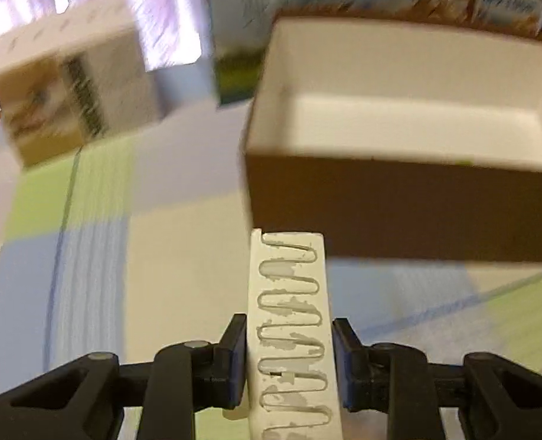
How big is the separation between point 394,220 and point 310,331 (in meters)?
0.215

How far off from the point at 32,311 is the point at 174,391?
1.128ft

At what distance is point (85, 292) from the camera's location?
14.51 inches

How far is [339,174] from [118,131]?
0.319 meters

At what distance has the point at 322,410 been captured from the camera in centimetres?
11.5

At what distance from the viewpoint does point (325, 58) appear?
492mm

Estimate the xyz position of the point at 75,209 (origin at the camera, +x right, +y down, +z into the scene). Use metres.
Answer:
(-0.207, -0.011, 0.436)

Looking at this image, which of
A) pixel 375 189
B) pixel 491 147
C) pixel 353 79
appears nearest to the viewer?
pixel 375 189

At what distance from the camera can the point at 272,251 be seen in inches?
5.98

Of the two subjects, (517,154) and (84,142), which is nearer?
(517,154)

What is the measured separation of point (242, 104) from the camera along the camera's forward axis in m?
0.537

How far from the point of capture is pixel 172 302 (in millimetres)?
360

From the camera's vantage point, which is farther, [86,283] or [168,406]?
[86,283]

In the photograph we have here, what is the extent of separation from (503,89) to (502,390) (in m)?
0.519

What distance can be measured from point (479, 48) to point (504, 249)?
256 mm

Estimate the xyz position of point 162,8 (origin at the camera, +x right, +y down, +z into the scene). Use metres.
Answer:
(-0.372, -0.708, 1.331)

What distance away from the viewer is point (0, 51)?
0.419 m

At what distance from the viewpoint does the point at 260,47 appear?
0.486 meters

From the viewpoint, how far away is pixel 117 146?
0.497 m

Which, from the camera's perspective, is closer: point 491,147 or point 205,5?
point 205,5

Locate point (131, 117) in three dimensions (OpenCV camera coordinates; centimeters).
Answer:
(-16.7, -12.2, 49.9)

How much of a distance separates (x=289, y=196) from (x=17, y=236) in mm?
299

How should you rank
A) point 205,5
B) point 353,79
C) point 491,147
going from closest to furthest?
point 205,5 < point 491,147 < point 353,79
